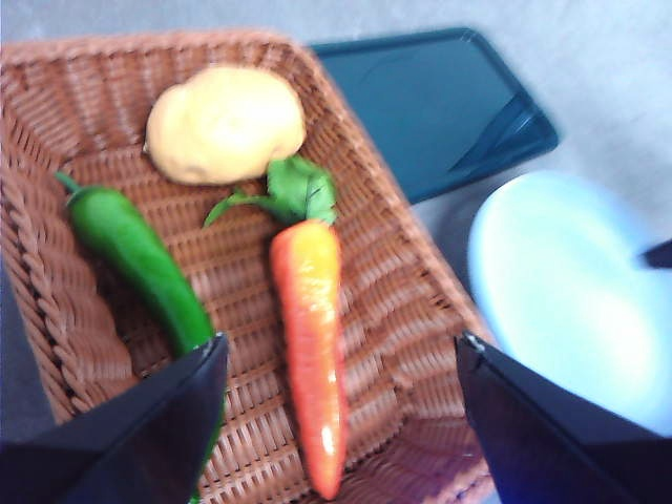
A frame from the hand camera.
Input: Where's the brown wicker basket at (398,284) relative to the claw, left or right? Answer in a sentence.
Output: To bring the tool in line with the brown wicker basket at (398,284), nudge it right.
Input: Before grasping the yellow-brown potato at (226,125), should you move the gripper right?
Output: no
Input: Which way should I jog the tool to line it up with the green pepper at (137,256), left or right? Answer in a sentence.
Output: In the photo, the green pepper at (137,256) is found to the left of the gripper.
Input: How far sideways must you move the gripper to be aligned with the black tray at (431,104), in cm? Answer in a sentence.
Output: The off-center distance of the black tray at (431,104) from the gripper centerline is 7.9 centimetres right.
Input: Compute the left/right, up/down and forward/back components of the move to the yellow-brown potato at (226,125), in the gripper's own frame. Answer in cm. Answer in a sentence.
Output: The hand-frame displacement from the fingertips to the yellow-brown potato at (226,125) is 6.6 centimetres left, 4.5 centimetres up and 16.5 centimetres forward.
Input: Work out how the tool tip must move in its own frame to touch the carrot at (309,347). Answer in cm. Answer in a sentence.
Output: The hand-frame displacement from the fingertips to the carrot at (309,347) is 2.0 centimetres left, 6.5 centimetres down and 11.5 centimetres forward.
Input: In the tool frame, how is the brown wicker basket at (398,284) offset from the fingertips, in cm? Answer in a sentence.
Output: Measured from the fingertips in gripper coordinates, the brown wicker basket at (398,284) lies 3.1 centimetres right, 4.5 centimetres down and 15.3 centimetres forward.
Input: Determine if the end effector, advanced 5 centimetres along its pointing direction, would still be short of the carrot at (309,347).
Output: yes
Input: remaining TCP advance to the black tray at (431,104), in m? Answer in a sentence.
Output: Ignoring sideways offset, the black tray at (431,104) is ahead of the fingertips along the tool axis by 0.352 metres.
